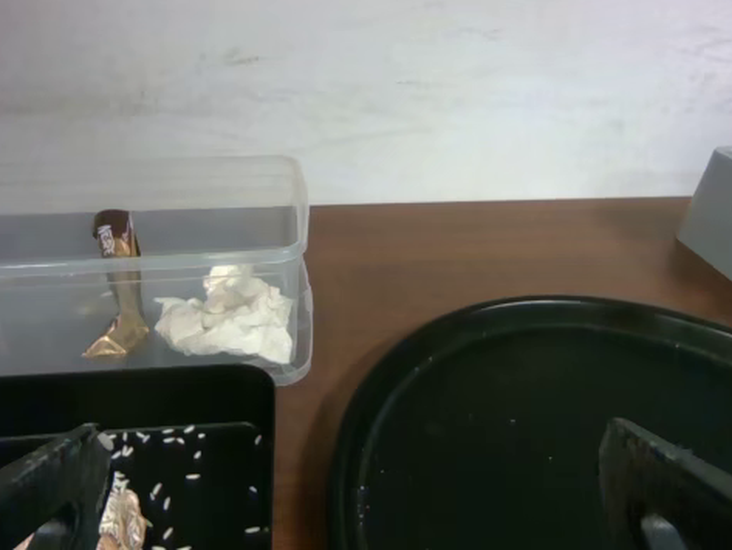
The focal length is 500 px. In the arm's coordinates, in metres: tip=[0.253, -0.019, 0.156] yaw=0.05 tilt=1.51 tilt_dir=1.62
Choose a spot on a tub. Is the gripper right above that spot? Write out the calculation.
Tub: at (96, 271)
Going straight down, the gripper lands: below the picture
Offset right in the picture: about -0.145 m
Offset up in the picture: about 0.177 m
Picture right, in the arm's axes = (cos(yaw), sin(yaw)) = (cos(0.05), sin(0.05)) = (0.999, 0.050)
Picture up, in the arm's axes = (-sin(yaw), cos(yaw)) = (-0.050, 0.999)
Move = offset right * picture right + offset up * picture up = -0.145 * (0.999, 0.050) + 0.177 * (-0.050, 0.999) = (-0.154, 0.170) m
New position = tip + move = (0.253, -0.019) + (-0.154, 0.170) = (0.099, 0.151) m
Distance to move = sqrt((-0.154)^2 + 0.170^2) = 0.229 m
Lined up (within 0.02 m)? 0.229 >= 0.02, so no
